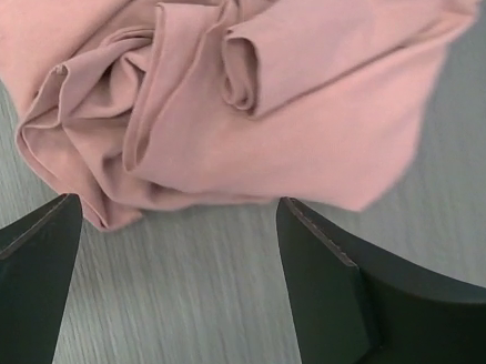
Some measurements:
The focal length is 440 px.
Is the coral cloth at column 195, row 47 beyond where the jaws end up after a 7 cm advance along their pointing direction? yep
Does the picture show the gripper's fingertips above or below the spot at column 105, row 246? above
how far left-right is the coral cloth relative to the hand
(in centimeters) right: 0.9 cm
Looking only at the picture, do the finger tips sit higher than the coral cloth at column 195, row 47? nope
